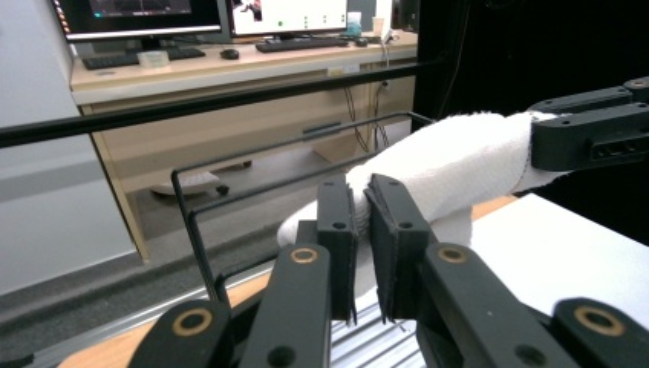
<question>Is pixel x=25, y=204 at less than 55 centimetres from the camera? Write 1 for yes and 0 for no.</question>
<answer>0</answer>
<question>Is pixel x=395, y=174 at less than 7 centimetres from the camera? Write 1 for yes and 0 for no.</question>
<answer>0</answer>
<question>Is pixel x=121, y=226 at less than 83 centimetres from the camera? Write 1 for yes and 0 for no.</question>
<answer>0</answer>
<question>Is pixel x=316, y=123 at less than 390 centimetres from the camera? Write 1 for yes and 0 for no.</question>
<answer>1</answer>
